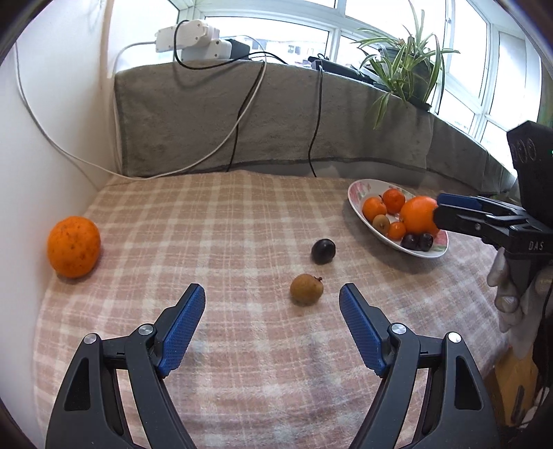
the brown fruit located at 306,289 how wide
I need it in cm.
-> 2.9 cm
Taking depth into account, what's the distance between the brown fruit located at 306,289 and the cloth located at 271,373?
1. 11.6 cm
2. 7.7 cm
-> 2. 7.7 cm
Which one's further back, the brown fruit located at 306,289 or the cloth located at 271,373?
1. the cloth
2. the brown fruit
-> 2. the brown fruit
